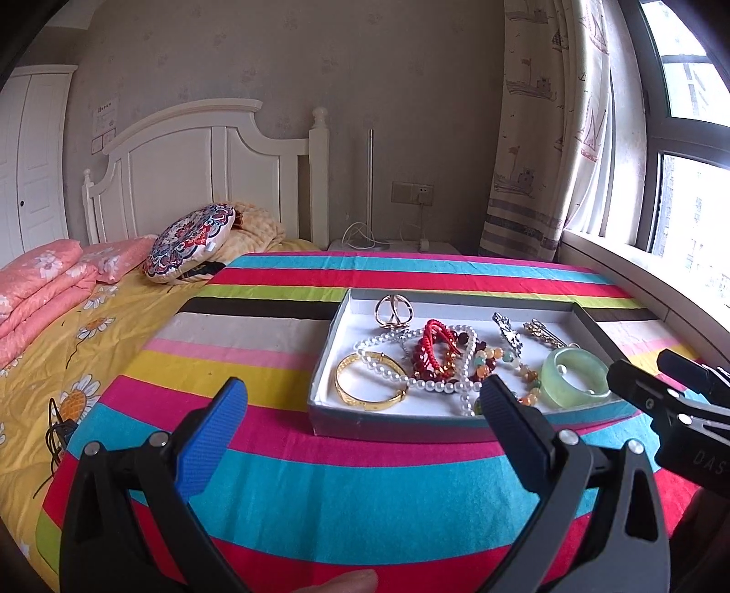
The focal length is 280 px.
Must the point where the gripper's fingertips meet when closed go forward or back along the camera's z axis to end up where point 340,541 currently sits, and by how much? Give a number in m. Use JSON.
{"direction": "back", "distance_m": 0.023}

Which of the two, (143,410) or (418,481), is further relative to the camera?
(143,410)

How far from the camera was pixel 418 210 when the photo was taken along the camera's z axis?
1.124 m

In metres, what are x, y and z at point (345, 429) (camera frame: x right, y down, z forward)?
(-0.012, 0.082, 0.166)

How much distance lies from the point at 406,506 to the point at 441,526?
0.080 feet

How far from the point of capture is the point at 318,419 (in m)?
0.165

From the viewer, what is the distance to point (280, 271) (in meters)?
0.443

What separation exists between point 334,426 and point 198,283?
0.840 meters

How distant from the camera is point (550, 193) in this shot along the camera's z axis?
67.5cm

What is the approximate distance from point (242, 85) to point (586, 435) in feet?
4.700

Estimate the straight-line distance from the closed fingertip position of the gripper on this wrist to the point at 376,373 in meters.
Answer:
0.094

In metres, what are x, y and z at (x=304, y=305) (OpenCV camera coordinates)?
(-0.073, 0.006, 0.339)

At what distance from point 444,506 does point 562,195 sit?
2.462 ft

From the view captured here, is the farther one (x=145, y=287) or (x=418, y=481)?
(x=145, y=287)

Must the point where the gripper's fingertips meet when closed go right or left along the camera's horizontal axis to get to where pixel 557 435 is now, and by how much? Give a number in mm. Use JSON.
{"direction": "right", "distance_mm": 59}

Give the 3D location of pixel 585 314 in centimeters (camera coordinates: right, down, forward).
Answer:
(26.8, 1.7, 26.3)

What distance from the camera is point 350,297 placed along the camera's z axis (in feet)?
1.008

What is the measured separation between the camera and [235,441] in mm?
162

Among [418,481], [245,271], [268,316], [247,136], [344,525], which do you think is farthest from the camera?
[247,136]

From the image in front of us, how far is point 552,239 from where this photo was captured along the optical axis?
628mm

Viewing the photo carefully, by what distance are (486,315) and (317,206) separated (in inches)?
36.66

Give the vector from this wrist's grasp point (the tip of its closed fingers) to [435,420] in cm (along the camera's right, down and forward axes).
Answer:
(4.3, 3.7, 2.3)

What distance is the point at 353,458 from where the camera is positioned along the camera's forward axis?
6.27 inches

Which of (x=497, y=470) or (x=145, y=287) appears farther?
(x=145, y=287)

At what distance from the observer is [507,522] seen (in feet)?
0.354

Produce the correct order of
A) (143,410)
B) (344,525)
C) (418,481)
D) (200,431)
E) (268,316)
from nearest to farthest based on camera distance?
(200,431), (344,525), (418,481), (143,410), (268,316)

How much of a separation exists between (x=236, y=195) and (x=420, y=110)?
2.763ft
